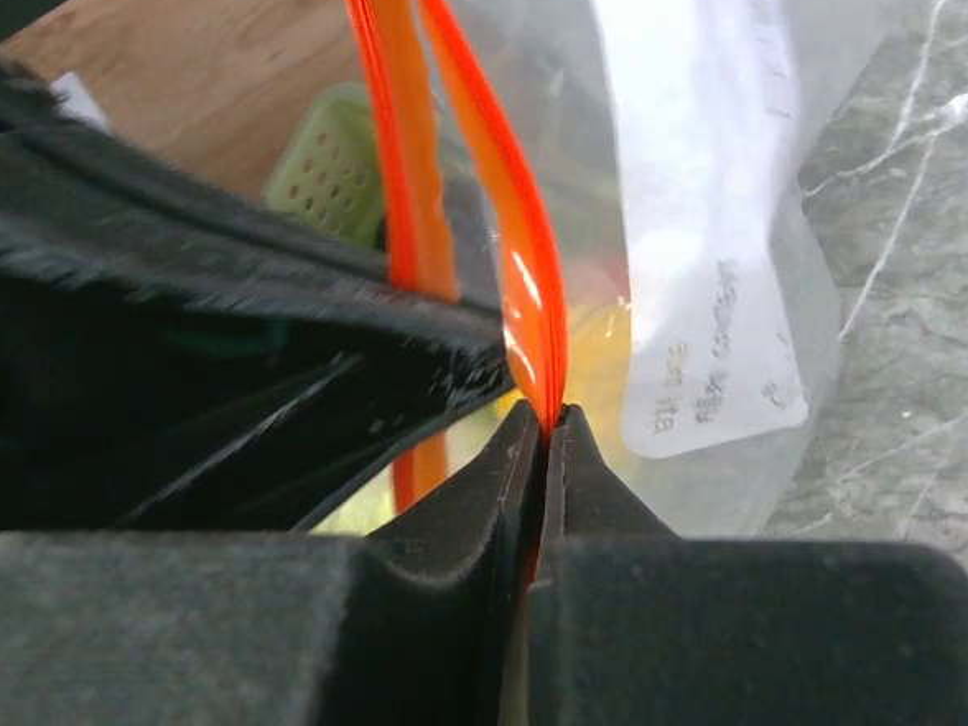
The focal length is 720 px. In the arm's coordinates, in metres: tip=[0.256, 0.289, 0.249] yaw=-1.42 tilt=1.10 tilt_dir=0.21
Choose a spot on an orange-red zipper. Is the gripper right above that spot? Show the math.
Orange-red zipper: at (529, 282)
Where the gripper would land: (548, 417)
Offset right in the picture ≈ 0.000 m
Offset up in the picture ≈ 0.021 m
Picture right, in the arm's axes = (cos(yaw), sin(yaw)) = (cos(-1.42), sin(-1.42)) = (0.150, -0.989)
Picture up, in the arm's axes = (-sin(yaw), cos(yaw)) = (0.989, 0.150)
Move = offset right * picture right + offset up * picture up = 0.000 * (0.150, -0.989) + 0.021 * (0.989, 0.150) = (0.021, 0.003) m
Target = tip + move = (0.256, 0.289) + (0.021, 0.003) = (0.277, 0.292) m
Length of the move = sqrt(0.021^2 + 0.003^2) = 0.021 m
Lined up (within 0.02 m)? 0.021 >= 0.02, so no
